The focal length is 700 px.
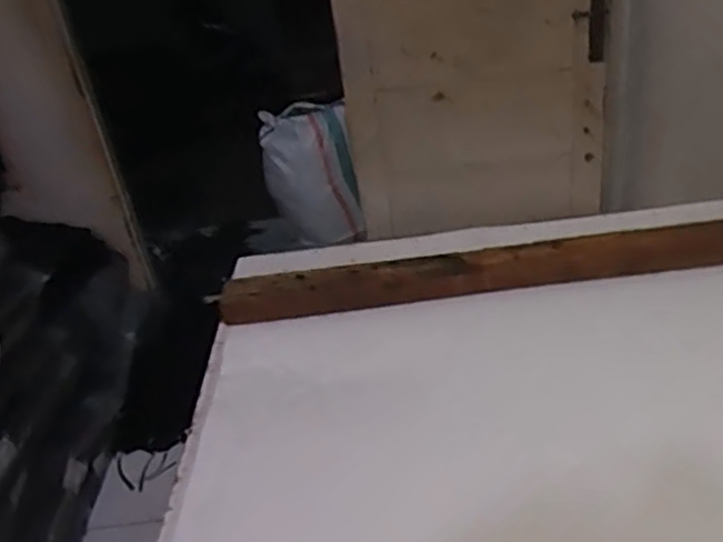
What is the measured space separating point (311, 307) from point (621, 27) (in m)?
1.766

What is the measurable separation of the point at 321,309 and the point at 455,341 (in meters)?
0.218

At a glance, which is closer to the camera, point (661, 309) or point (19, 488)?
point (661, 309)

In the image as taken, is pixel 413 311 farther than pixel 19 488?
No

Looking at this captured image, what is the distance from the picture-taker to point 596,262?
1034 mm

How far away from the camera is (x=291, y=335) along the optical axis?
39.90 inches

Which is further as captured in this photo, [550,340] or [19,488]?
[19,488]

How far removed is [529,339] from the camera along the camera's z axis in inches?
36.37

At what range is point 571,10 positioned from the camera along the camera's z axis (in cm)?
228.5

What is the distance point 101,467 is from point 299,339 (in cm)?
148.4

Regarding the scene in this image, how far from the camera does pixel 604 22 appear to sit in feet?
7.463

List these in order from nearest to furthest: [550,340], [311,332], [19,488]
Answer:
[550,340] < [311,332] < [19,488]

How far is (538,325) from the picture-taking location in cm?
94.9

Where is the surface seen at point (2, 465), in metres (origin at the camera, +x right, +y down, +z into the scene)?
(-0.909, 0.496, 1.835)

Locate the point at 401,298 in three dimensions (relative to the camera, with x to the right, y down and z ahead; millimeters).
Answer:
(60, 41, 1039)

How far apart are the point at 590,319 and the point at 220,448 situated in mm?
517

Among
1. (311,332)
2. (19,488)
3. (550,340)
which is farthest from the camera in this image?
(19,488)

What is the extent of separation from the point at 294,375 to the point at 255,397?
56 millimetres

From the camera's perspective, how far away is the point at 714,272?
3.285ft

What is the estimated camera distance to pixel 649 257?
1024 mm

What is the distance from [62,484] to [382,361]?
1.354 m

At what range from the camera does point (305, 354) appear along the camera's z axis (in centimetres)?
96.2

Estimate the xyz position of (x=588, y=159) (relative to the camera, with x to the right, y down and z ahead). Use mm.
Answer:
(829, -409, 2497)
